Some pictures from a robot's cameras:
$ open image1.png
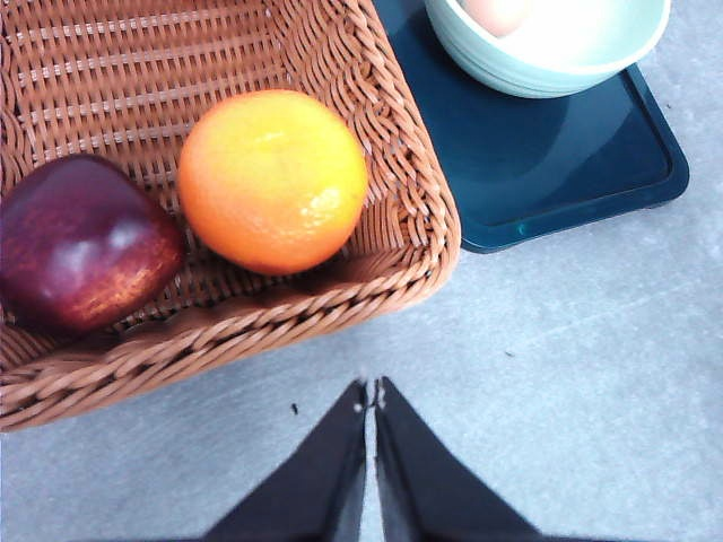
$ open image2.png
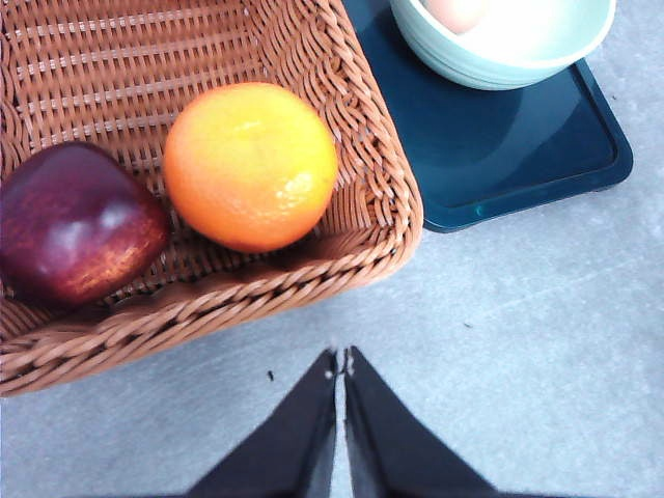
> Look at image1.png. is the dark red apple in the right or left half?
Left.
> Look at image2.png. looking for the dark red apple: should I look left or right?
Left.
